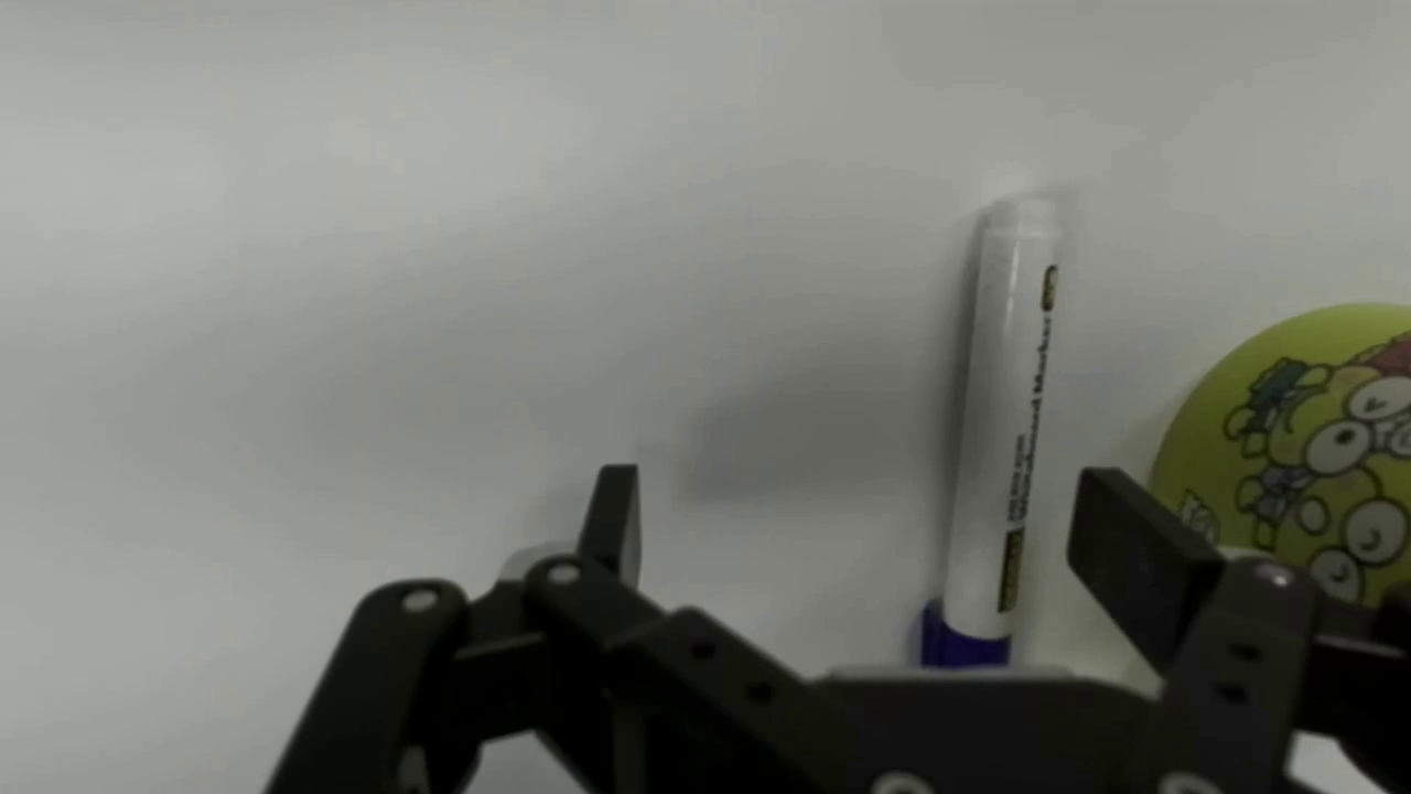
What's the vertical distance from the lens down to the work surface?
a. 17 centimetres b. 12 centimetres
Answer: a. 17 centimetres
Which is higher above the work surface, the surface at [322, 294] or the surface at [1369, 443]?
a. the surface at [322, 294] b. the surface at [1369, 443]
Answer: b. the surface at [1369, 443]
